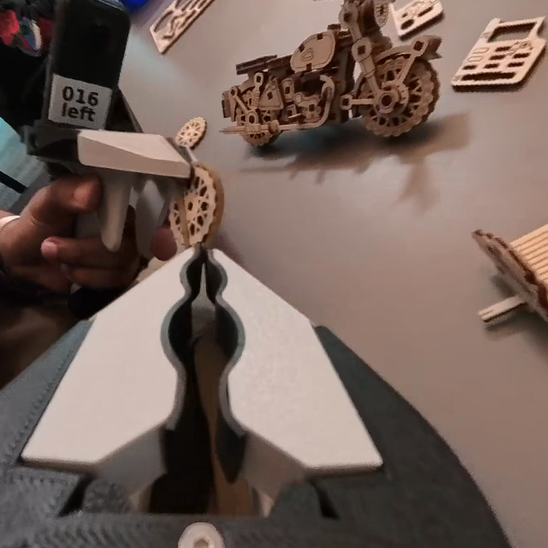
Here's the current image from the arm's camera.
From the camera, how far is the spot at (256,254) in cm? Format: JSON
Answer:
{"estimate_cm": 21.9}
Compute the depth of the spot at (133,63) in camera coordinates. [cm] Format: JSON
Answer:
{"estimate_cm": 46.7}
Okay, how far behind the spot at (352,119) does the spot at (179,70) sit in cm? Format: JSON
Answer:
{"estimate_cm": 15.7}
Quick one: how much further out is the spot at (390,326) than the spot at (173,295) in cm? Format: JSON
Answer:
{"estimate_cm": 6.2}
